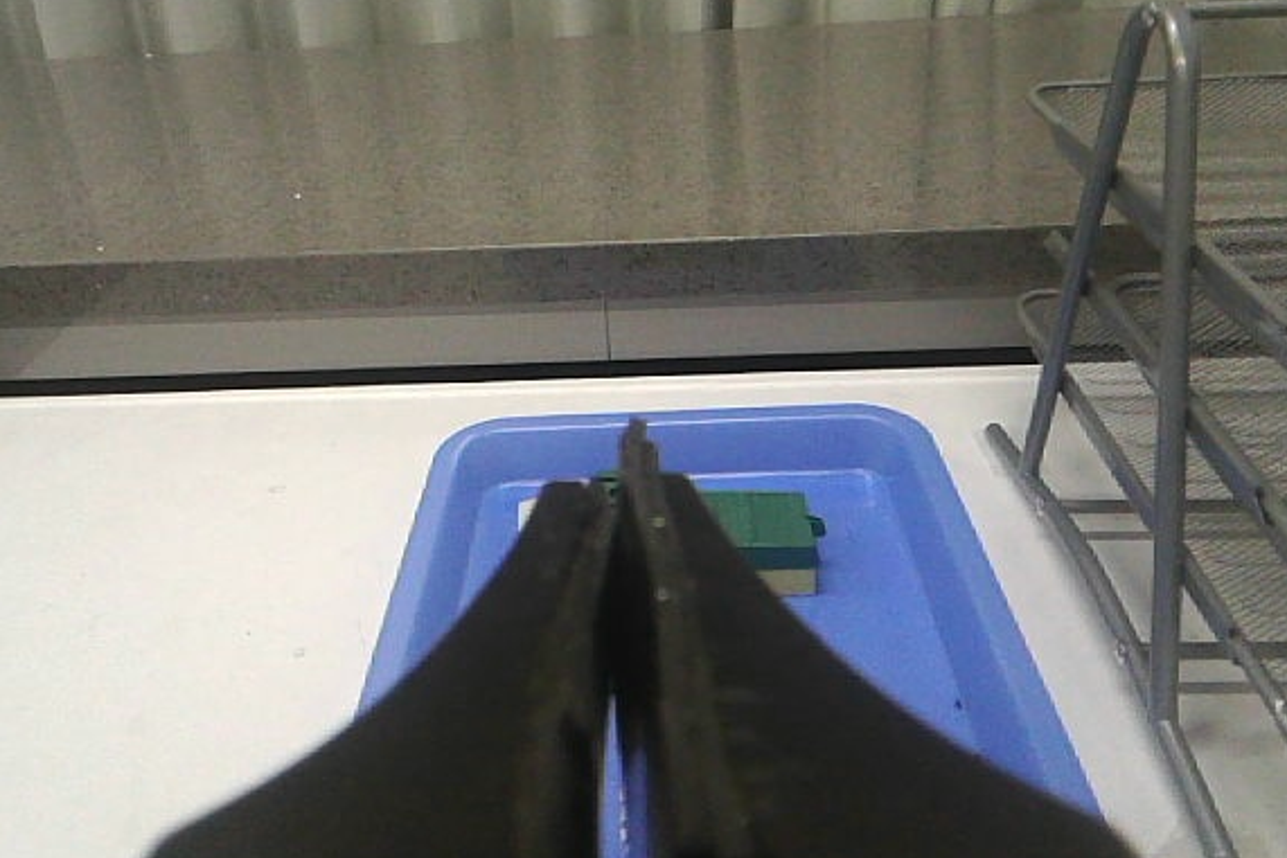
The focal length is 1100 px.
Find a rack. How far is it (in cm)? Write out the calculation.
Pixel: (1143, 345)
Edges: (1160, 3), (1160, 751)
Size in pixels = 751 - 3 = 748 px
True size ≈ 27.5 cm
Distance = focal length × true size / size in pixels = 1100 × 27.5 / 748 = 40.4 cm
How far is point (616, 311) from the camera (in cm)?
71.5
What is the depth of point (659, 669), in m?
0.081
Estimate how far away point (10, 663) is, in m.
0.518
